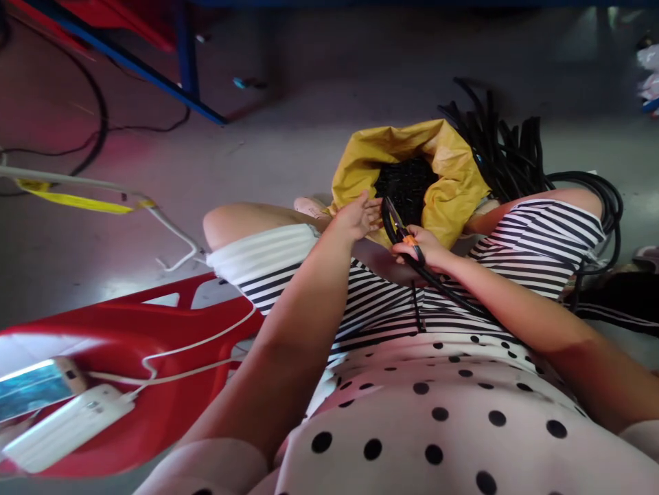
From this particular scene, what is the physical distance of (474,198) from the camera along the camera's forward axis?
606 mm

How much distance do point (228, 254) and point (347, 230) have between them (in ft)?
0.557

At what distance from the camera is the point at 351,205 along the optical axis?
40.5 centimetres

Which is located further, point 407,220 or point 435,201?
point 407,220

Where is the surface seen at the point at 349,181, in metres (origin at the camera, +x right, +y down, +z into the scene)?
(0.056, -0.241, 0.624)

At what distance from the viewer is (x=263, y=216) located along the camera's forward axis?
40.9 centimetres

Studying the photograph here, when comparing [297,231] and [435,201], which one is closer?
[297,231]

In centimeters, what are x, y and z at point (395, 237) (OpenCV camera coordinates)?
(11.8, -2.5, 39.6)

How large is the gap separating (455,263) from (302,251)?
244 millimetres

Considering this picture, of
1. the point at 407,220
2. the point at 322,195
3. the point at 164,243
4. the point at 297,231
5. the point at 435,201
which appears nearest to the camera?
the point at 297,231

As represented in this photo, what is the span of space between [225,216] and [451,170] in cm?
53.9

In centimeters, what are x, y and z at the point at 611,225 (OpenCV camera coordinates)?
(108.5, -11.9, 51.9)

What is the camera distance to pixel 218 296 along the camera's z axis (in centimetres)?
102.8

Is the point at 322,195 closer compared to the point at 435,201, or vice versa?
the point at 435,201

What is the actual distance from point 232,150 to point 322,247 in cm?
85.7

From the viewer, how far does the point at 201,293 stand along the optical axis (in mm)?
1058

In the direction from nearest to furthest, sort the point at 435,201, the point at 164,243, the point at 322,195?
the point at 435,201, the point at 322,195, the point at 164,243

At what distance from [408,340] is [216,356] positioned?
388 mm

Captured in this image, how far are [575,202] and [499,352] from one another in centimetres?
32.1

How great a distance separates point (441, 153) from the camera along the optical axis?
0.528 m

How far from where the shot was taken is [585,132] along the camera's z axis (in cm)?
54.8

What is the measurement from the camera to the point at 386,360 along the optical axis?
0.843 ft

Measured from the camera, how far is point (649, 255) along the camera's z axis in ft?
1.501
